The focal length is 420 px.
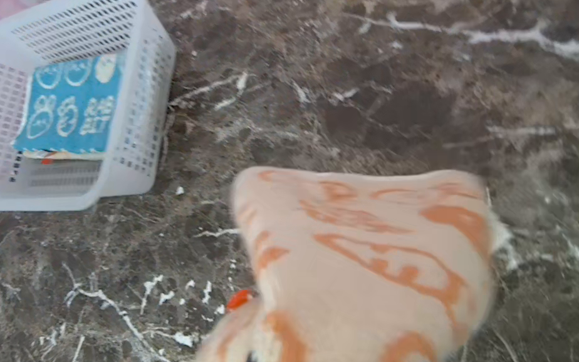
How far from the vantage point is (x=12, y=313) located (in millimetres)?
592

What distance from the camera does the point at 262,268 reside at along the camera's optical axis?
0.374ft

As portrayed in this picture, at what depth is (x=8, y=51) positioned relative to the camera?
620 millimetres

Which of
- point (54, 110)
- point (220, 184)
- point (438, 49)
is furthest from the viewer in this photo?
point (54, 110)

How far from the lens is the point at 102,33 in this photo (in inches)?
22.13

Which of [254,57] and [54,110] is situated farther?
[54,110]

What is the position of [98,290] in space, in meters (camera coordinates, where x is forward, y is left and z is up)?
(0.527, 0.234, -0.123)

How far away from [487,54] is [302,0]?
0.213 m

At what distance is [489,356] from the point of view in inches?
13.04

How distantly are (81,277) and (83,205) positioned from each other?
170 mm

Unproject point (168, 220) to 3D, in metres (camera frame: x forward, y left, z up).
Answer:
(0.499, 0.142, -0.042)

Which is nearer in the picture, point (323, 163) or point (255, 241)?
point (255, 241)

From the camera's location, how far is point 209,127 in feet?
1.645

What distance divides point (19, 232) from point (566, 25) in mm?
720

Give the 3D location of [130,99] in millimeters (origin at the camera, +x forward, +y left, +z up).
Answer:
(429, 167, 80)

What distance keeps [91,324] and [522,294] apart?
0.459m

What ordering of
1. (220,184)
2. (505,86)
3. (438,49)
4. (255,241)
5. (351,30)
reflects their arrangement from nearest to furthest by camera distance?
(255,241) < (505,86) < (438,49) < (351,30) < (220,184)

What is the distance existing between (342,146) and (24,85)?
21.23 inches

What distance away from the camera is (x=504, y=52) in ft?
1.197

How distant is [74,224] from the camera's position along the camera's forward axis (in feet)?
1.887

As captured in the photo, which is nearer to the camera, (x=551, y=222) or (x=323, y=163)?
(x=551, y=222)

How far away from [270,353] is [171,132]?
471 mm

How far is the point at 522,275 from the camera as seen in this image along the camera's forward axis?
1.084 feet
